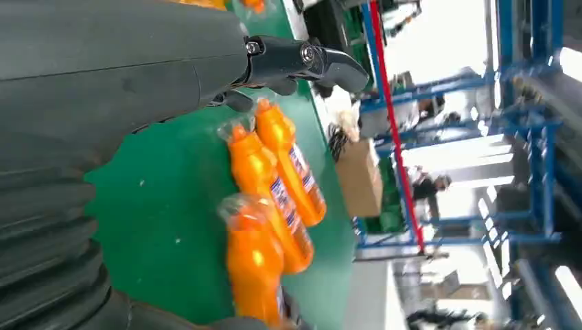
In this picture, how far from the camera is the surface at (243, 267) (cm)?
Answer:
Depth: 38 centimeters.
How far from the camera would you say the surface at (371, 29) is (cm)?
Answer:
238 centimeters, roughly.
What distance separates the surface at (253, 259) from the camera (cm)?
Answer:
About 38 centimeters.
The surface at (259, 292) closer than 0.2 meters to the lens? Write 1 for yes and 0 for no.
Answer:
0
